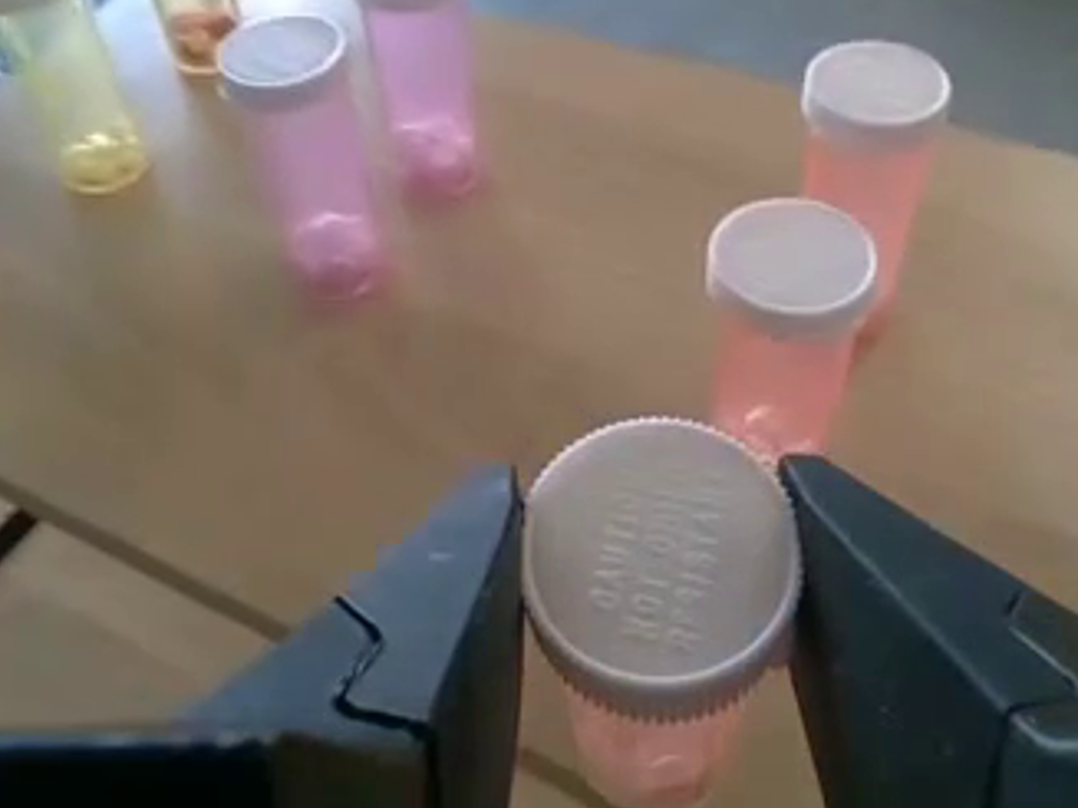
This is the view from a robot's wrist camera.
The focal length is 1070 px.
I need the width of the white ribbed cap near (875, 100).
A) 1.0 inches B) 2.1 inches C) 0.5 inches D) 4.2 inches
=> A
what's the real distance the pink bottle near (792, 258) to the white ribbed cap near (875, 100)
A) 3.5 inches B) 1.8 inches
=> B
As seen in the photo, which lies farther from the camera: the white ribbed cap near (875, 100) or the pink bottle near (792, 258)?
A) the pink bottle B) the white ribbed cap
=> B
